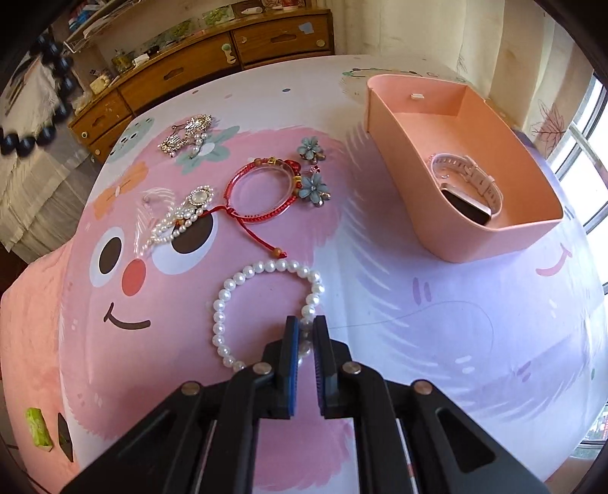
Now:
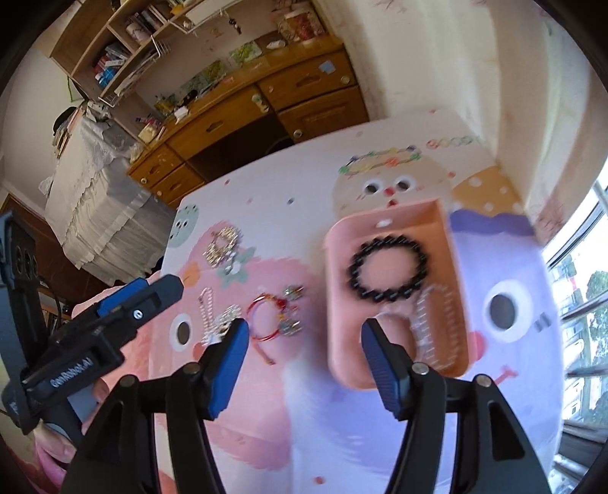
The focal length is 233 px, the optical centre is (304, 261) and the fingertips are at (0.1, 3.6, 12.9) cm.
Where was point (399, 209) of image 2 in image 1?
[431, 83]
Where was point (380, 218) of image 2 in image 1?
[413, 90]
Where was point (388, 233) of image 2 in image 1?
[418, 111]
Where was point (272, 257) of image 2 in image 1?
[268, 128]
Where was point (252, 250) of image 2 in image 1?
[234, 129]
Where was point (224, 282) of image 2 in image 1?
[187, 168]
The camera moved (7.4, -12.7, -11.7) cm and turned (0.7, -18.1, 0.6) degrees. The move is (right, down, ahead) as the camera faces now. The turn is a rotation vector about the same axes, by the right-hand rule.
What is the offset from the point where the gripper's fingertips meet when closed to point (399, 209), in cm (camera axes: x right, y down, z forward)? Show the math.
Same point in image 1: (431, 83)
Lens distortion: too large to triangulate
Depth by eye ≈ 22.7 cm
Right of the camera ≈ 10.0 cm
Down from the camera ≈ -5.5 cm
From the fingertips = (right, down, depth) - fingertips = (10.0, -5.5, 22.7) - (0.1, 3.6, 12.9) = (9.9, -9.1, 9.8) cm
Is that point where the fingertips would close? no
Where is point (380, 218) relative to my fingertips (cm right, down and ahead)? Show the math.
Same point in image 1: (413, 90)
Lens distortion: too large to triangulate
Depth by eye ≈ 24.2 cm
Right of the camera ≈ 8.3 cm
Down from the camera ≈ -4.7 cm
From the fingertips = (right, down, depth) - fingertips = (8.3, -4.7, 24.2) - (0.1, 3.6, 12.9) = (8.2, -8.3, 11.3) cm
Is that point where the fingertips would close? no
